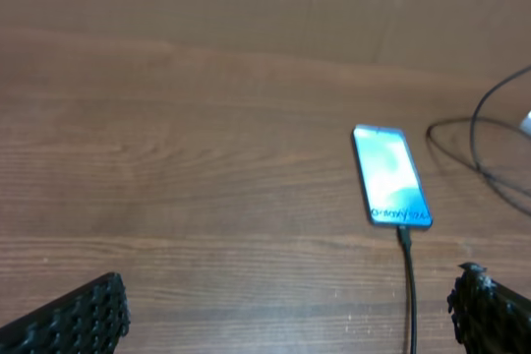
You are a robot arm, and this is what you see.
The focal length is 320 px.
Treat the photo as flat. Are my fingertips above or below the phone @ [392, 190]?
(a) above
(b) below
b

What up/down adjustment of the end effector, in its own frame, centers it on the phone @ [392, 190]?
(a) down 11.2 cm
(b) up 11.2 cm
a

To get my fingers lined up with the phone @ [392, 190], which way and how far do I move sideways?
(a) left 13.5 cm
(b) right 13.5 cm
b

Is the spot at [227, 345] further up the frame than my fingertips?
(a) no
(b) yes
a

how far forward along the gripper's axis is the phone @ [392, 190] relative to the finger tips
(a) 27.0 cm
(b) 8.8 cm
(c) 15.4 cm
a

